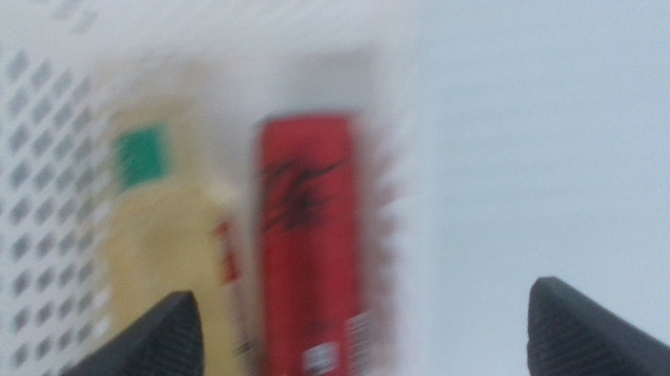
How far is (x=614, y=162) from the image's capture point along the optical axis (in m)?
0.30

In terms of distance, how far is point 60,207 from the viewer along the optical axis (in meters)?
0.26

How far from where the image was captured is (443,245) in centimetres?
31.0

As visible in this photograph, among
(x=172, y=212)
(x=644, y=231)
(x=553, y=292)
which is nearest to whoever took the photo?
(x=553, y=292)

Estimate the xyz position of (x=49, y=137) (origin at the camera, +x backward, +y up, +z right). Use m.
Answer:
(-0.250, 0.023, -0.130)

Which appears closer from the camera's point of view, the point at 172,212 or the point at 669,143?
the point at 172,212

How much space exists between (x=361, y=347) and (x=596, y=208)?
158 mm

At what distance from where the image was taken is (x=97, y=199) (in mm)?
278

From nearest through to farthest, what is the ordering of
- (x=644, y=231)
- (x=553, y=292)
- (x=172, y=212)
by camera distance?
(x=553, y=292) → (x=172, y=212) → (x=644, y=231)

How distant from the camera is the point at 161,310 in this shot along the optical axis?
0.352 feet

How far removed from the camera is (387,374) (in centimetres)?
29.4

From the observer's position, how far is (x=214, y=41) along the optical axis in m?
0.28

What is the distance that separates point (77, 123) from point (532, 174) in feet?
0.80

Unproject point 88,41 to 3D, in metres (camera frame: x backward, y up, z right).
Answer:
(-0.266, 0.071, -0.120)

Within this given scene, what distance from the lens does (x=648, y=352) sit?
0.08 metres

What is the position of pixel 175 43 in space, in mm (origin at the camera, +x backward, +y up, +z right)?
(-288, 77, -84)

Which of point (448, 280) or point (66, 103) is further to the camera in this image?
point (448, 280)

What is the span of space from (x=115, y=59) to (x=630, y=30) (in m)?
0.29

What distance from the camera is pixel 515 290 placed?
0.30 meters

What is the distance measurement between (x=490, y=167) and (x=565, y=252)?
6.4cm

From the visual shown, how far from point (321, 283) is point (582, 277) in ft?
0.52

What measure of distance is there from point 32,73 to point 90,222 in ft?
0.25

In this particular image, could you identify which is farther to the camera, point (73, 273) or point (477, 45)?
point (477, 45)
